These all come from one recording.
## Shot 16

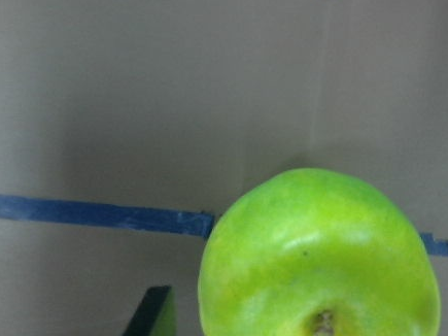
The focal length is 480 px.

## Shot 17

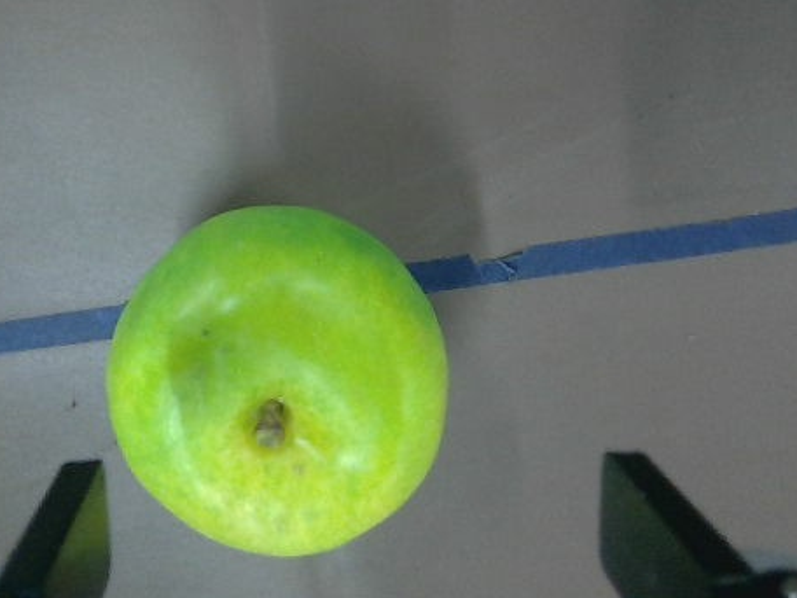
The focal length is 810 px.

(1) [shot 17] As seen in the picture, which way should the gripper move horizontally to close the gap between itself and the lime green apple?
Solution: left
